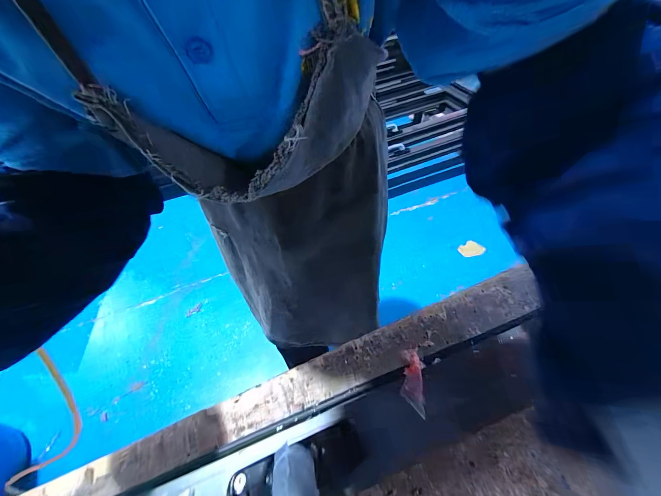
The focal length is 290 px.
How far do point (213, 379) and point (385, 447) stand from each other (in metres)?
1.00

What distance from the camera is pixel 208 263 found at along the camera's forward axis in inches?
63.37

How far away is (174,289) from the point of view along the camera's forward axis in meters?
1.39

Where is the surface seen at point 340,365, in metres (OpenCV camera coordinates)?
(0.011, 0.121, 0.294)

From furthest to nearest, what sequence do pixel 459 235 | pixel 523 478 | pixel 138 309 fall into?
pixel 459 235 > pixel 138 309 > pixel 523 478

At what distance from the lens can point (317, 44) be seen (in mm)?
159

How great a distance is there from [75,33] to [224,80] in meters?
0.07

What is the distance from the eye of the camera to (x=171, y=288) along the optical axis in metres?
1.40

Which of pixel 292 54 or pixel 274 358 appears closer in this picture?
pixel 292 54

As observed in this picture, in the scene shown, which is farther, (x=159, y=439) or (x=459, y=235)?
(x=459, y=235)

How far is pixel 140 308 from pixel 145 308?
2.1cm

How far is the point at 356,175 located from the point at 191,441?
0.35 meters

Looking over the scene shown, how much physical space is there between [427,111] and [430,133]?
0.35 metres

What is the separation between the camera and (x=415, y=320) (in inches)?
12.45

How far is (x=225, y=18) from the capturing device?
0.15 m

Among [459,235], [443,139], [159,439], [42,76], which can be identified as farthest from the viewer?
[443,139]

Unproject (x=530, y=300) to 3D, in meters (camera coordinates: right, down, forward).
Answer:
(0.222, 0.058, 0.317)

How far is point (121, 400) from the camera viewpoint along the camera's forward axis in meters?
1.01

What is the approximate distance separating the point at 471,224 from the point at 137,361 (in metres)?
1.62

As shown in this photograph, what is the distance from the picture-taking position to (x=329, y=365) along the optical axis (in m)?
0.29

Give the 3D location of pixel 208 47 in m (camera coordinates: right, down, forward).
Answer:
(-0.070, -0.114, 0.163)

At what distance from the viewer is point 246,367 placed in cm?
108.5

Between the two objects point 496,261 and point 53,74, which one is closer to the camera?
point 53,74
